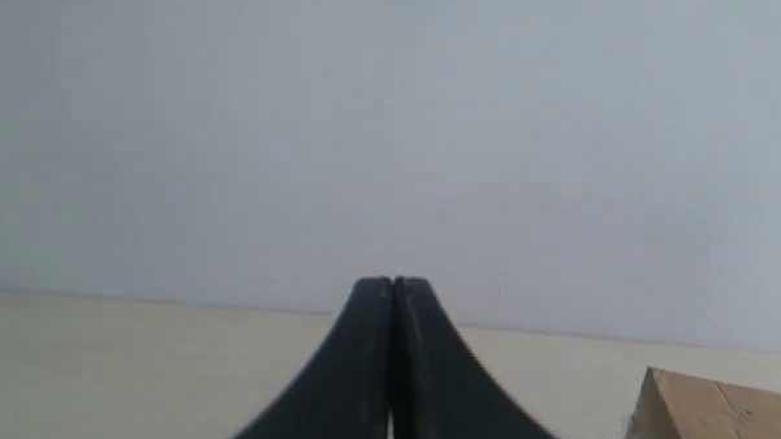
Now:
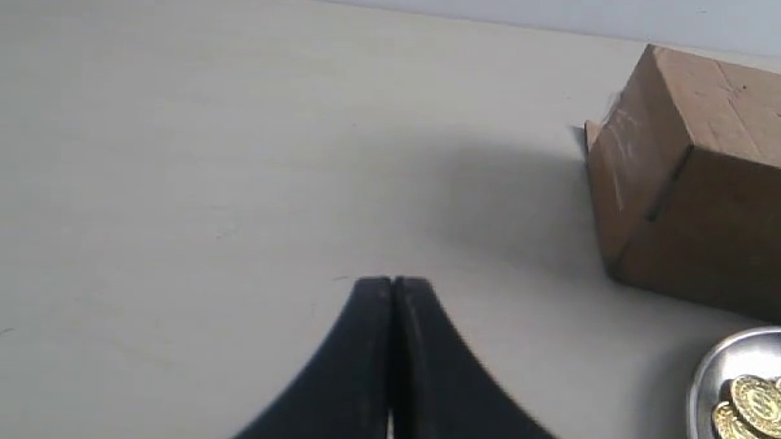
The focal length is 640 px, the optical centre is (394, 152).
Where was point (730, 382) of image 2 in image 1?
out of view
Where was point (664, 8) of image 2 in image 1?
[666, 311]
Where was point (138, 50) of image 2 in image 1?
[163, 385]
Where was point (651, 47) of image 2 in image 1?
[651, 370]
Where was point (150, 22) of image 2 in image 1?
[176, 353]
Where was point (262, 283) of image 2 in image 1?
out of view
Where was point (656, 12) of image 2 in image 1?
[659, 315]
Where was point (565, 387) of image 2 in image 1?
out of view
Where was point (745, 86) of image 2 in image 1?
[748, 411]
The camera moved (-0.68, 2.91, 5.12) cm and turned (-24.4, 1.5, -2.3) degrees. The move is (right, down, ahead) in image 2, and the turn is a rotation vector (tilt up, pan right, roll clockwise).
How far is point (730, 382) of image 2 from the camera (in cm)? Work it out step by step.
In image 1: out of view, so can't triangulate
Depth by eye: about 33.5 cm
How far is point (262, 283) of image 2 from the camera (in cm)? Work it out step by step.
In image 1: out of view, so can't triangulate
Depth by eye: about 34.9 cm
